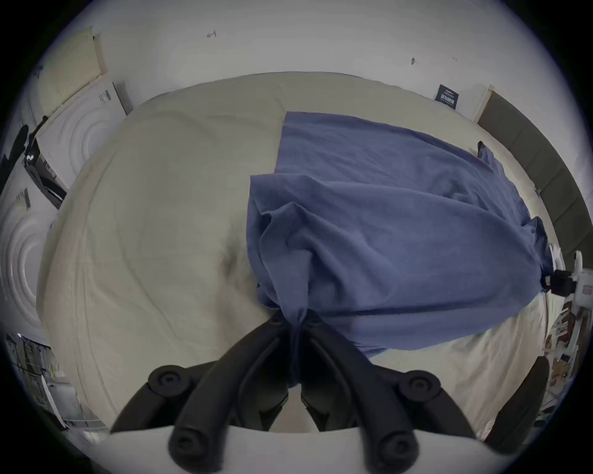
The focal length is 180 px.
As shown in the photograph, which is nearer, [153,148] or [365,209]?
[365,209]

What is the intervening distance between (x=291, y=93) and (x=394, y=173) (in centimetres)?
33.0

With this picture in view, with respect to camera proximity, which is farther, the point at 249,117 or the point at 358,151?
the point at 249,117

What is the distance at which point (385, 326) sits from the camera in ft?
0.462

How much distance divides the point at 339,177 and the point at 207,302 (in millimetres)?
183

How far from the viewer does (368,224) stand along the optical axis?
158mm

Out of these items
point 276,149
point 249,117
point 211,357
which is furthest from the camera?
point 249,117

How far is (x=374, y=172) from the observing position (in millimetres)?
196

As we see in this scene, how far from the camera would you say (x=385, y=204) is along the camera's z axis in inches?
6.24

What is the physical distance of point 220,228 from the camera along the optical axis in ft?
0.508

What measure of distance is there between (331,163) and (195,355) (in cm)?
24.1

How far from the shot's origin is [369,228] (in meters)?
0.158

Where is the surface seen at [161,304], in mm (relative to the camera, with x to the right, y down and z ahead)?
(-124, 61, 123)

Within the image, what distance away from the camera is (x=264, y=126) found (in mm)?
237

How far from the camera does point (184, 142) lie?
9.02 inches

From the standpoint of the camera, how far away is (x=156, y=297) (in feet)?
0.409

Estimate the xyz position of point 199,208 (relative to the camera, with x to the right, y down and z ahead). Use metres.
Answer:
(-0.103, -0.031, 0.166)

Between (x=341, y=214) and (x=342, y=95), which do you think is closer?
(x=341, y=214)

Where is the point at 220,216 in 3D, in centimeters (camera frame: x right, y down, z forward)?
(-7.5, -2.1, 16.1)

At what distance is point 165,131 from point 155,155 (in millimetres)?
102

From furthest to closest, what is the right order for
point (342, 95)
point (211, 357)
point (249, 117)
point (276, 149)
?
point (342, 95)
point (249, 117)
point (276, 149)
point (211, 357)

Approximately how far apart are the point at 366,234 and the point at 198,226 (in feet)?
0.533

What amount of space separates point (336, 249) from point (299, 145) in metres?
0.151
